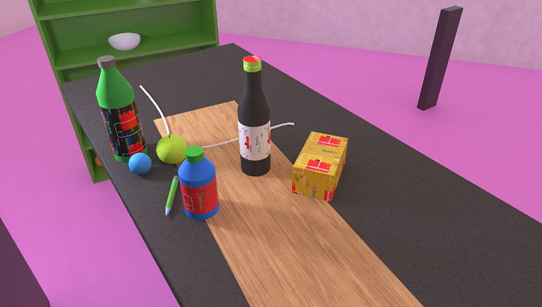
- Please determine whether the pen at pixel (171, 195) is closer to the camera than the surface at (30, 261).
Options: No | Yes
- Yes
- Please determine whether the ball at pixel (140, 163) is closer to the camera than the surface at (359, 290).
Options: No | Yes
- No
- Please determine whether the bottle at pixel (119, 111) is closer to the camera than the surface at (509, 173).
Options: Yes | No
- Yes
- Please determine whether the surface at (225, 142) is closer to the camera than the surface at (227, 281).
Options: No | Yes
- No
- is the camera less than 350 mm away from the surface at (134, 101)
Options: Yes | No
- No
- Distance from camera to the surface at (368, 152): does it exceed 500 mm?
Options: No | Yes
- Yes
- Please compute the straight-line distance between the pen at pixel (171, 195) and the surface at (30, 261).
Options: 887 mm | 619 mm | 1272 mm
- 1272 mm
